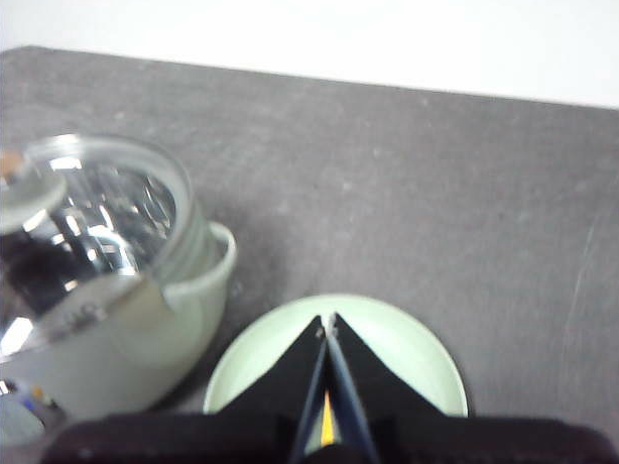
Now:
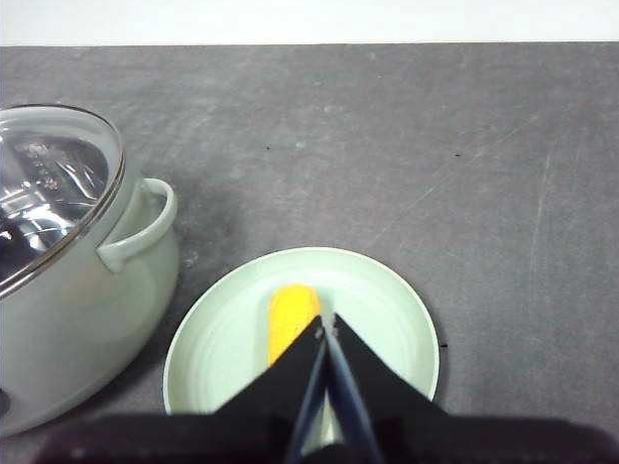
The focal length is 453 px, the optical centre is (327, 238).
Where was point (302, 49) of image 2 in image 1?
[357, 87]
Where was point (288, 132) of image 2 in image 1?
[337, 172]
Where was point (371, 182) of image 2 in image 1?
[413, 233]
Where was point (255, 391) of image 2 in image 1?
on the gripper
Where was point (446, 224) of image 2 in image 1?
[483, 286]
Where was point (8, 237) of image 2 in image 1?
[69, 249]
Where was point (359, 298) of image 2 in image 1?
[393, 352]
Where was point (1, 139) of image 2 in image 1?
[78, 163]
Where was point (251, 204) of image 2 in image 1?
[296, 241]
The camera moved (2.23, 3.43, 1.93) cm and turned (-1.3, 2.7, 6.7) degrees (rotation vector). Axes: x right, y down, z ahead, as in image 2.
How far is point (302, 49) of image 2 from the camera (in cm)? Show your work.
In image 1: (357, 87)
Lens distortion: small
Corrected for the turn = (357, 87) rotated by (1.3, -2.7, -6.7) degrees = (317, 74)
Disparity in y = 74 - 49 = 25 px
Pixels from centre = 74 - 238 = -164 px
Depth = (focal length * move down - pixels from centre * move ahead) / disparity = (453 * 3.43 - (-164) * 1.93) / 25 = (1553.79 - (-316.52)) / 25 = 1870.31 / 25 = 74.8 cm
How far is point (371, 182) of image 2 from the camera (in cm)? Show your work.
In image 1: (413, 233)
Lens distortion: small
Corrected for the turn = (413, 233) rotated by (1.3, -2.7, -6.7) degrees = (389, 214)
Disparity in y = 214 - 182 = 32 px
Pixels from centre = 214 - 238 = -24 px
Depth = (focal length * move down - pixels from centre * move ahead) / disparity = (453 * 3.43 - (-24) * 1.93) / 32 = (1553.79 - (-46.32)) / 32 = 1600.11 / 32 = 50.0 cm
